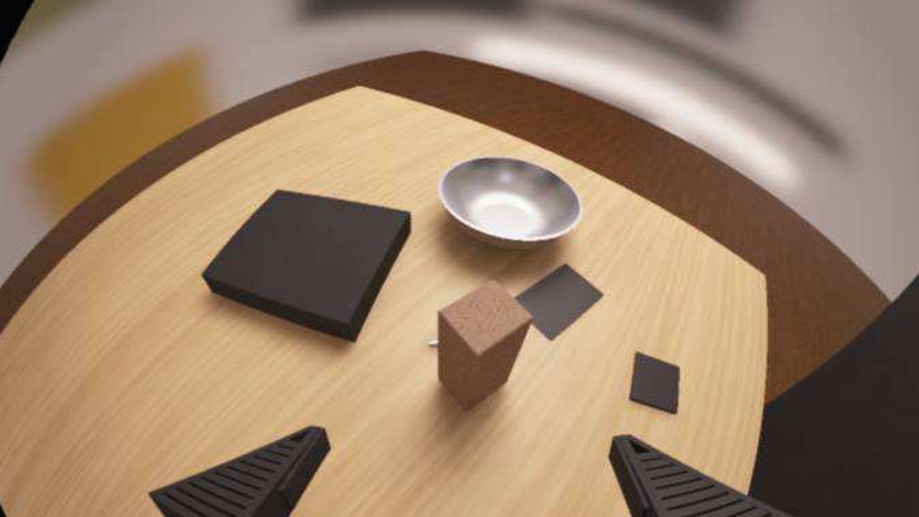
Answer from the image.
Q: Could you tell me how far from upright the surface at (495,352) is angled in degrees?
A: 1 deg
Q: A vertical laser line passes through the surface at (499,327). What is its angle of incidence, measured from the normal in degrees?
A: 0 deg
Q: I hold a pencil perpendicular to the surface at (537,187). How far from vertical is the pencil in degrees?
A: 50 deg
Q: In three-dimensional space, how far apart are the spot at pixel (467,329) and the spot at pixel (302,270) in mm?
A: 178 mm
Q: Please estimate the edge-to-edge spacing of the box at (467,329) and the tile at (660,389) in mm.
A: 104 mm
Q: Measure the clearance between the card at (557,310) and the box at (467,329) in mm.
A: 55 mm
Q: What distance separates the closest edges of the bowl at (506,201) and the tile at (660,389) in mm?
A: 129 mm
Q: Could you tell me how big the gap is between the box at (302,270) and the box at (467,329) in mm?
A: 74 mm
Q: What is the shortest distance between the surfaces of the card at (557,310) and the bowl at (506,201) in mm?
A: 28 mm
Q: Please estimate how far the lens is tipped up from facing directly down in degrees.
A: 45 deg
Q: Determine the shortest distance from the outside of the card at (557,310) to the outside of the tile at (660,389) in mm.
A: 61 mm
